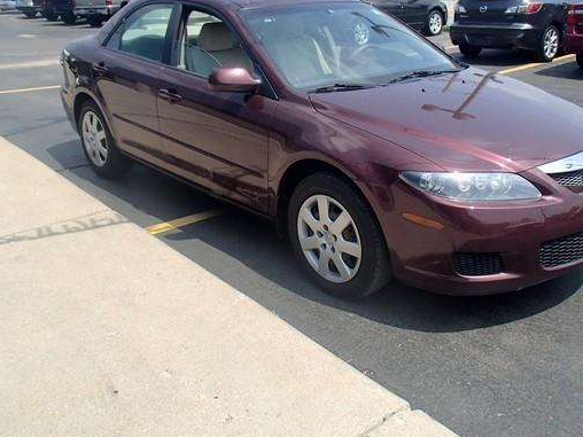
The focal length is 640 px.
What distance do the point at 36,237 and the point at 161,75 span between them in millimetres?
1412

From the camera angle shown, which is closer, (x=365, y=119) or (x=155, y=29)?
(x=365, y=119)

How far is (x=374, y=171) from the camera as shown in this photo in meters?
3.05

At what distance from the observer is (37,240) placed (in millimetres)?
4405

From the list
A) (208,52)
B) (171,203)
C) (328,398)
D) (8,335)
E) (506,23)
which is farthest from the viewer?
(506,23)

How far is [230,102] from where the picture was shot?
388cm

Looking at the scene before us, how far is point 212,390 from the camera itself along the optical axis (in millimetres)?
2772

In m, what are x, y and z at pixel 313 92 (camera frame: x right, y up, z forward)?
(0.13, 0.72, 3.62)

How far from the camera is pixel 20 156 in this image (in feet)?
21.2

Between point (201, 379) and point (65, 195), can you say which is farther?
point (65, 195)

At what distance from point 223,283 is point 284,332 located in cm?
65

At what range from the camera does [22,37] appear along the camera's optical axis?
20539 millimetres

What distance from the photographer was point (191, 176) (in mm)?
4434

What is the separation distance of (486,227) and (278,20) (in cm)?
204

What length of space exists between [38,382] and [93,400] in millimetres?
309

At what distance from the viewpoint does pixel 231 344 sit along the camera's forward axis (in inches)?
122

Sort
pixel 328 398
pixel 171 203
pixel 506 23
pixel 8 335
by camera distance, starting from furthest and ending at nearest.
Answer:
pixel 506 23, pixel 171 203, pixel 8 335, pixel 328 398

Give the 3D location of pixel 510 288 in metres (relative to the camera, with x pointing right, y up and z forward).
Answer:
(1.04, -0.33, 3.02)

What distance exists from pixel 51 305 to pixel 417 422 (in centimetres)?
208

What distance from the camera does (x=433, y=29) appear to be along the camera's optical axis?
16693 mm

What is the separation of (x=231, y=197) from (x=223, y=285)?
2.16ft

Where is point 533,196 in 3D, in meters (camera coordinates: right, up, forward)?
(1.12, 0.10, 2.92)
